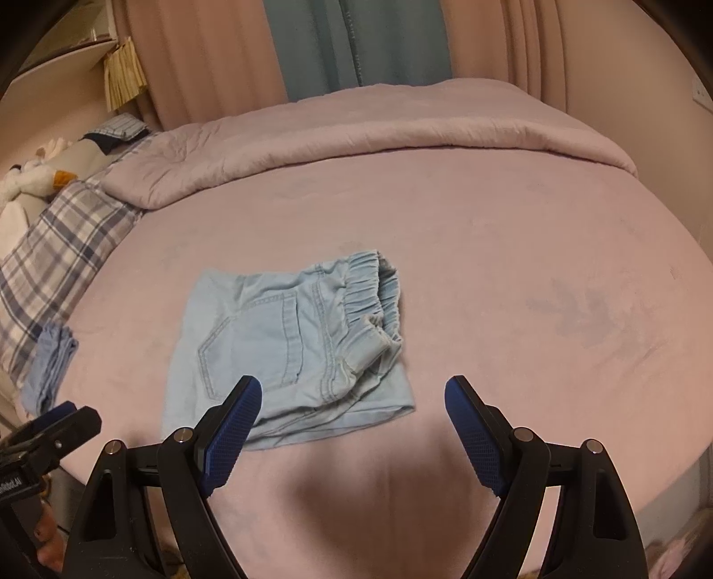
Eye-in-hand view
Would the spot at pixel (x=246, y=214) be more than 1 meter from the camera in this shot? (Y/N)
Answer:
N
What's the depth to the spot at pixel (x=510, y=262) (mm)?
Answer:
Approximately 287 millimeters.
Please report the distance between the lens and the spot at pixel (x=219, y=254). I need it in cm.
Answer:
Looks like 41.8 centimeters.
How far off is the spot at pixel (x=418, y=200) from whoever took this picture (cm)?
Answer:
The depth is 40.8 centimeters.
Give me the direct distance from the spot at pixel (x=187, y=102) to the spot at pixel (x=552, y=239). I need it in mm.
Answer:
About 1745 millimeters apart.
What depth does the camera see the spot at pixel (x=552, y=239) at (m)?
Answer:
0.300 meters or so.
